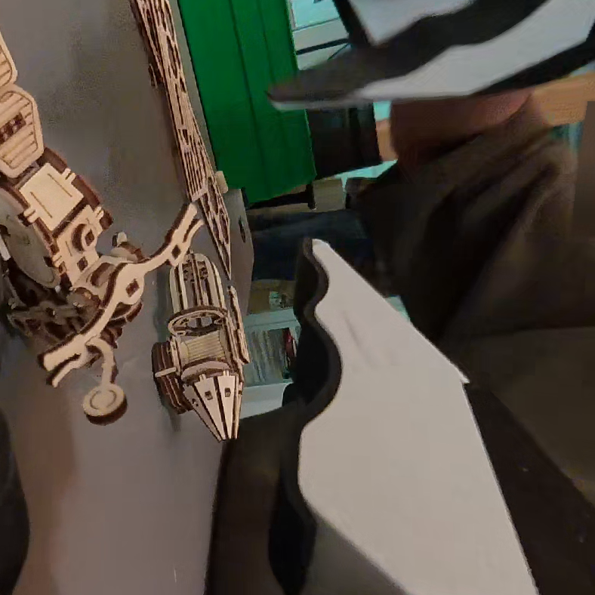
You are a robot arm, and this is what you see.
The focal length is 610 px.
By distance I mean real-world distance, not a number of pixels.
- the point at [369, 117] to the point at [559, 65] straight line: 2.606 m
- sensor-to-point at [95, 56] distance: 0.315 m
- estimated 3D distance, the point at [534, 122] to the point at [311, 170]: 0.231 m
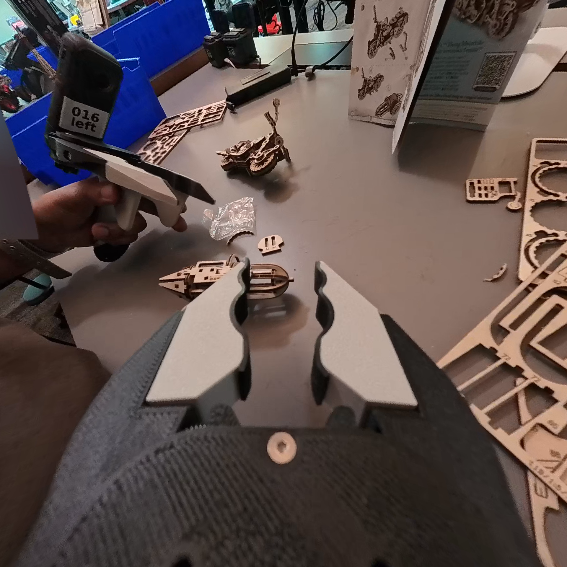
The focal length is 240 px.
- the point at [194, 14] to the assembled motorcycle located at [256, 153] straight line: 0.729 m
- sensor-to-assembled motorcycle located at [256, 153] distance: 0.299 m
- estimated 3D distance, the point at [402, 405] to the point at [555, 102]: 0.383 m
